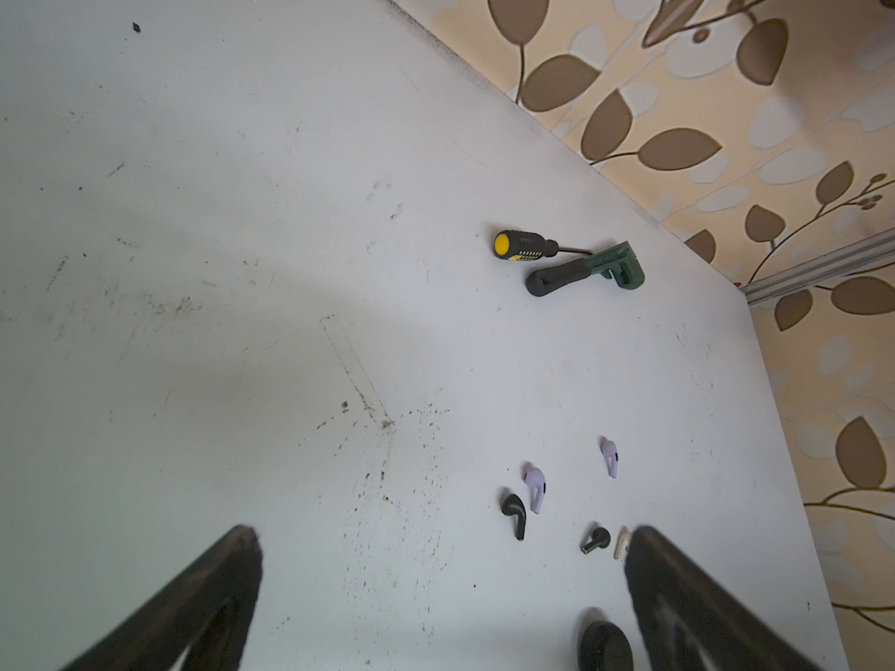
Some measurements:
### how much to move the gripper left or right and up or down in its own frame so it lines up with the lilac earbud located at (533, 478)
7.6cm right, 15.1cm down

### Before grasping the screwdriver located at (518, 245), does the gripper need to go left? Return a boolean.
False

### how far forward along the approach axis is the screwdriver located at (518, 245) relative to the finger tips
30.5cm

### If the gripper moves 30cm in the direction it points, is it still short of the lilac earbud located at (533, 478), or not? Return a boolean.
False

